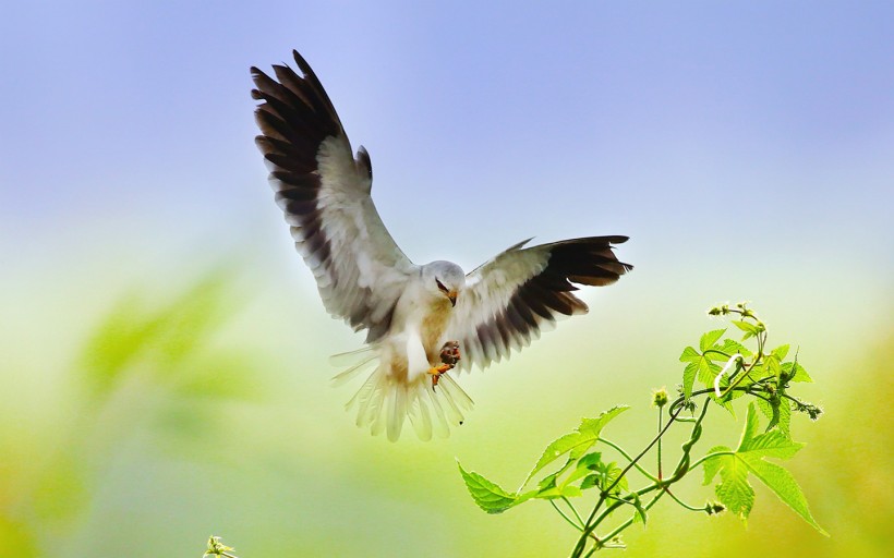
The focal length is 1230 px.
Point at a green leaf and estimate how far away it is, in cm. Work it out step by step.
Location: (759, 469)
Edge pixels: (719, 446), (826, 533)
Apparent span = √((826 - 719)² + (533 - 446)²) = 138 px
True span ≈ 13.5 cm
Distance from the camera = focal length · true span / apparent span = 1230 · 13.5 / 138 = 120.3 cm
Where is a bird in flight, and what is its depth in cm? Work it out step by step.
Location: (398, 287)
Edge pixels: (251, 71), (499, 359)
Apparent span = √((499 - 251)² + (359 - 71)²) = 380 px
True span ≈ 67.6 cm
Distance from the camera = focal length · true span / apparent span = 1230 · 67.6 / 380 = 218.8 cm
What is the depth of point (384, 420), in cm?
218.9
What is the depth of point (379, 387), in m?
2.176
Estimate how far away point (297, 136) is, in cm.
214.3
